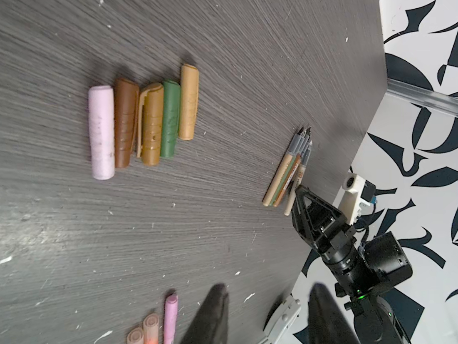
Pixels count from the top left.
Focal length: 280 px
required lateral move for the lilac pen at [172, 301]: Left.
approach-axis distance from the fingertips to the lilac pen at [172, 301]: 14.4 cm.
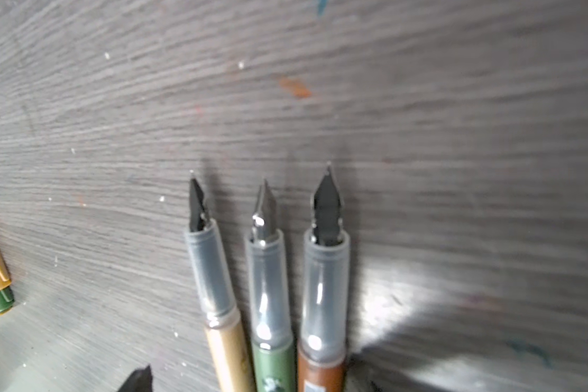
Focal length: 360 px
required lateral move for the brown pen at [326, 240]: Right.
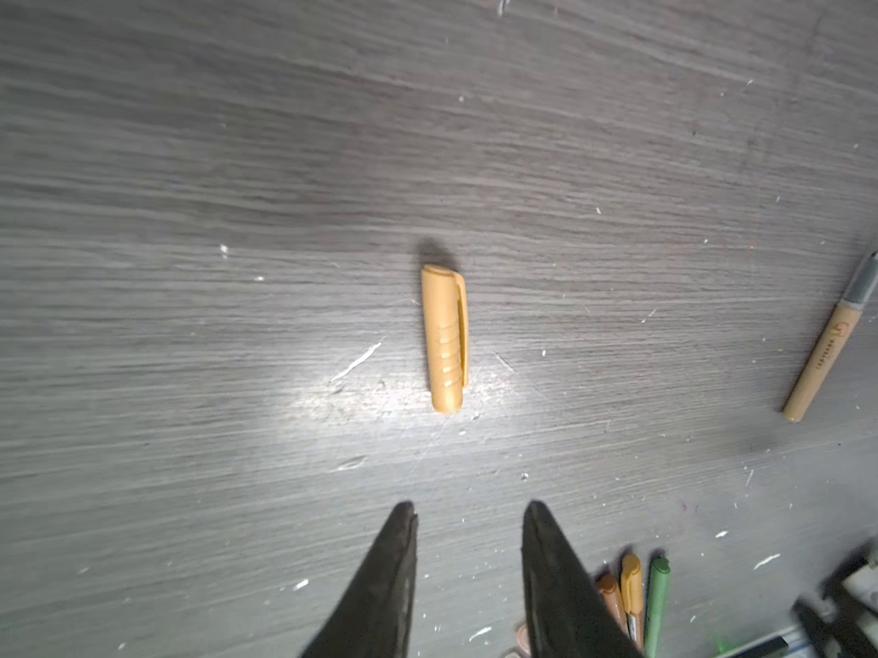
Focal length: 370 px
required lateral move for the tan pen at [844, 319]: Right.
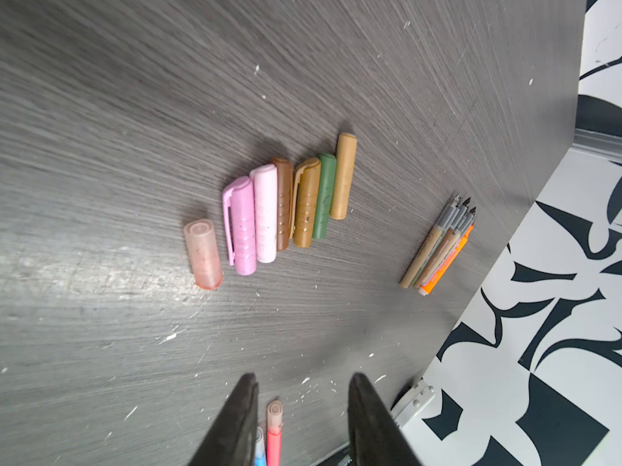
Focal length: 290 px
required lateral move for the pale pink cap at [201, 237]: Left.
